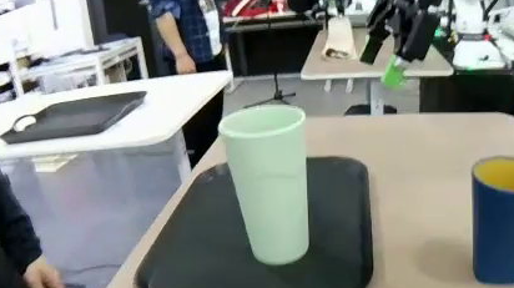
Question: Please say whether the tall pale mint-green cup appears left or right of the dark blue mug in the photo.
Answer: left

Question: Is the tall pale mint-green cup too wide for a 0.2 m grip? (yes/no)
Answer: no

